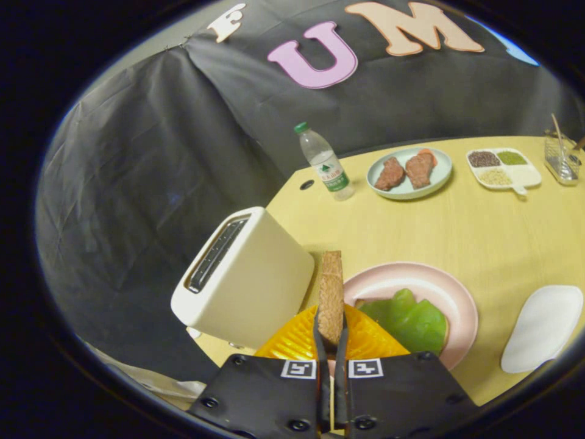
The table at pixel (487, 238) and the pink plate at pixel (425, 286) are 14 cm apart.
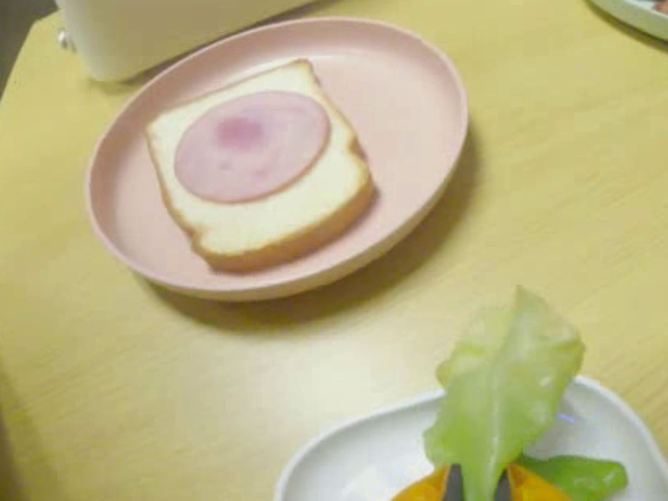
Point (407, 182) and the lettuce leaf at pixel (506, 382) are 13 cm apart.
